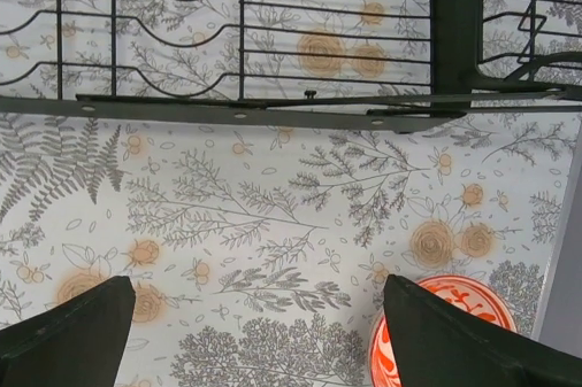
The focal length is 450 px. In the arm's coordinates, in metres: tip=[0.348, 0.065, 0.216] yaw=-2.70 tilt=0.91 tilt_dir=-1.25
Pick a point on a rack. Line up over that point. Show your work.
Rack: pixel (182, 28)
Where the gripper would land: (220, 259)
Error right in the picture ≈ -0.031 m
Error up in the picture ≈ 0.177 m
Picture right, in the arm's axes = (cos(yaw), sin(yaw)) = (cos(-2.70), sin(-2.70)) = (-0.904, -0.427)
Picture up, in the arm's axes = (-sin(yaw), cos(yaw)) = (0.427, -0.904)
Move = error right · picture right + error up · picture up = -0.031 · (-0.904, -0.427) + 0.177 · (0.427, -0.904) = (0.104, -0.147) m
New position = tip + move = (0.348, 0.065) + (0.104, -0.147) = (0.452, -0.082) m
Distance to move = √(0.104² + (-0.147)²) = 0.180 m
Already lined up (within 0.02 m)? 0.180 ≥ 0.02, so no
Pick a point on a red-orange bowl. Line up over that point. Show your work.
Red-orange bowl: pixel (388, 381)
Where the gripper would land: (220, 259)
Error right in the picture ≈ 0.127 m
Error up in the picture ≈ -0.092 m
Picture right, in the arm's axes = (cos(yaw), sin(yaw)) = (cos(-2.70), sin(-2.70)) = (-0.904, -0.427)
Picture up, in the arm's axes = (-sin(yaw), cos(yaw)) = (0.427, -0.904)
Move = error right · picture right + error up · picture up = 0.127 · (-0.904, -0.427) + (-0.092) · (0.427, -0.904) = (-0.154, 0.029) m
New position = tip + move = (0.348, 0.065) + (-0.154, 0.029) = (0.194, 0.094) m
Distance to move = √((-0.154)² + 0.029²) = 0.157 m
Already lined up (within 0.02 m)? 0.157 ≥ 0.02, so no
